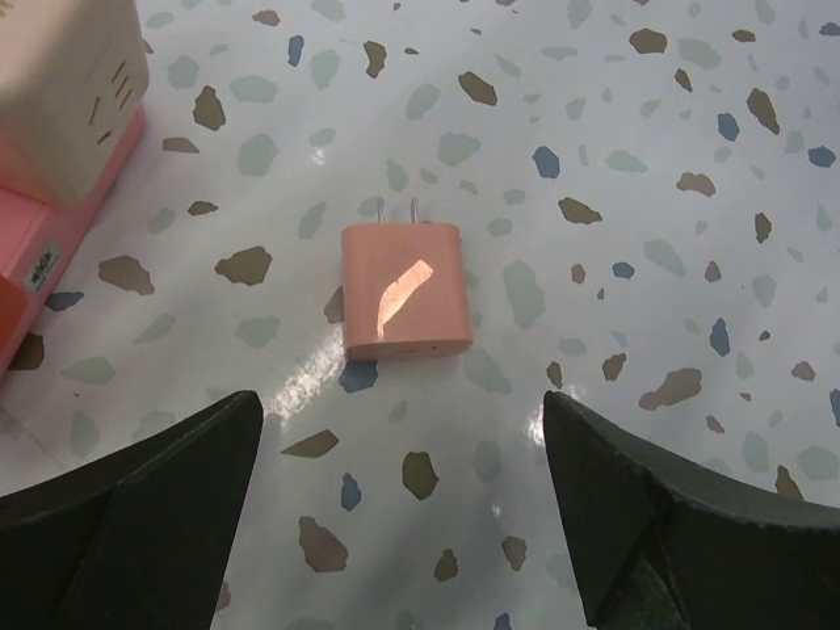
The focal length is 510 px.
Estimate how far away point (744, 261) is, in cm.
22.5
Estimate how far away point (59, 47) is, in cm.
11.3
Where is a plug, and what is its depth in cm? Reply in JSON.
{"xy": [407, 307], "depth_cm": 16.5}
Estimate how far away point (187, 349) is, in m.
0.176
